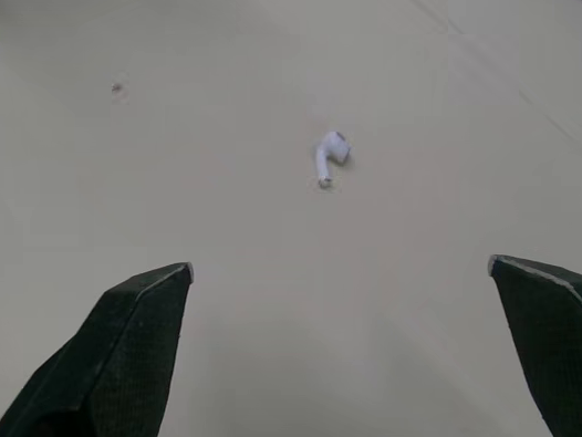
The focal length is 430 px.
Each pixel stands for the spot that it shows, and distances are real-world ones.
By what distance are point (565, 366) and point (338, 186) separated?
170 millimetres

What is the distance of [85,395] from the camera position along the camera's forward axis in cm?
5.7

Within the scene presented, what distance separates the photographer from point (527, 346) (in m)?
0.084

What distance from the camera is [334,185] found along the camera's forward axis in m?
0.234

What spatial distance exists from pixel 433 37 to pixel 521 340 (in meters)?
0.295

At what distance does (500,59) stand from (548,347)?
0.312 metres

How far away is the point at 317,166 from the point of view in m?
0.238

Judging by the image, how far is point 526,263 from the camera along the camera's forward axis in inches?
3.58

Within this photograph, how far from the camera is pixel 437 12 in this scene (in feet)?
1.116

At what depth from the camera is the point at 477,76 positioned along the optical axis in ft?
1.017

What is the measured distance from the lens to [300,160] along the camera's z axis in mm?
238

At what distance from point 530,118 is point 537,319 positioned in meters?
0.265

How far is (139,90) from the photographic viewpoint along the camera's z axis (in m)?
0.243

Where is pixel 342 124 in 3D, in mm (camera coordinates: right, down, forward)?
(31, -56, 257)

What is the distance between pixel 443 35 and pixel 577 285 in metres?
0.305

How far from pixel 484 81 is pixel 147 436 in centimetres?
31.9

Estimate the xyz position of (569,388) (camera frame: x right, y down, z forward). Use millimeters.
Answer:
(48, 29, 70)

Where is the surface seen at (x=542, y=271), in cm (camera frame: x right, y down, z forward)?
(5.0, 1.1, 8.2)
